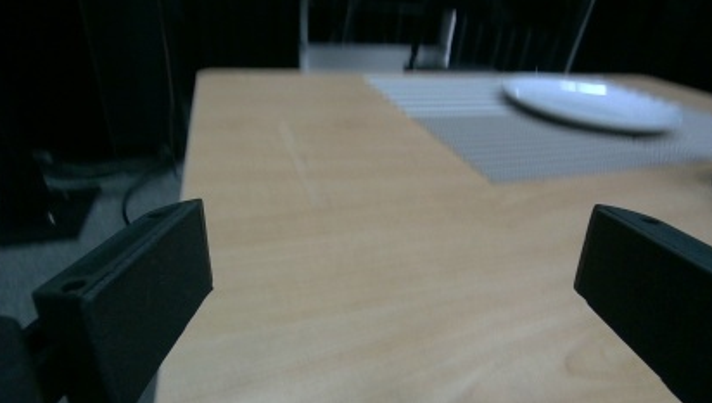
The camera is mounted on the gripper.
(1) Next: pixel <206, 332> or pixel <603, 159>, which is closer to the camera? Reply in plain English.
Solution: For pixel <206, 332> versus pixel <603, 159>, closer to the camera is pixel <206, 332>.
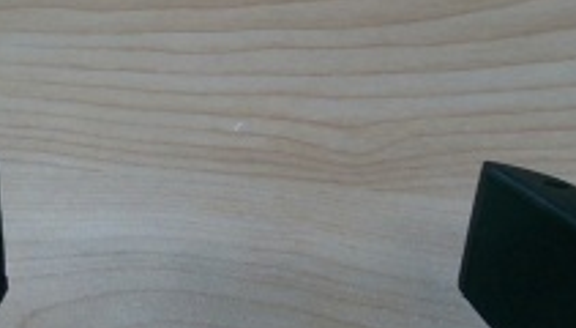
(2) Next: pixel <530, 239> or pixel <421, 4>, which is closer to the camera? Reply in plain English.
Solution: For pixel <530, 239> versus pixel <421, 4>, closer to the camera is pixel <530, 239>.
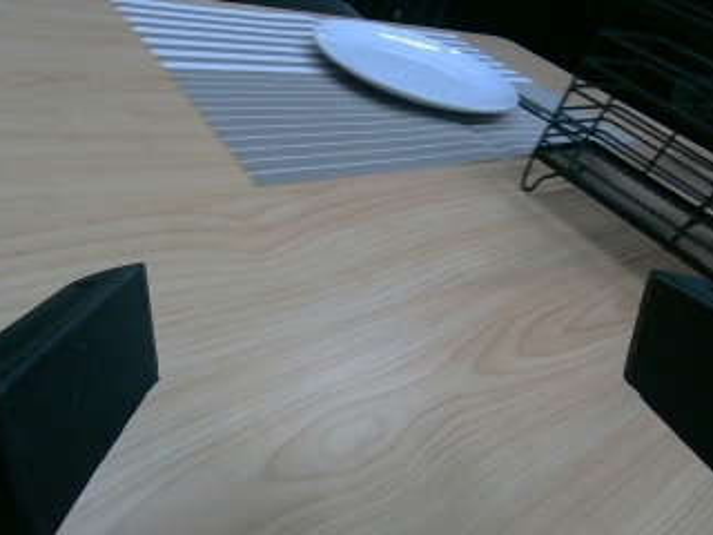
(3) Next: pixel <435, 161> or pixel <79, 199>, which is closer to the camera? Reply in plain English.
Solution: For pixel <435, 161> versus pixel <79, 199>, closer to the camera is pixel <79, 199>.
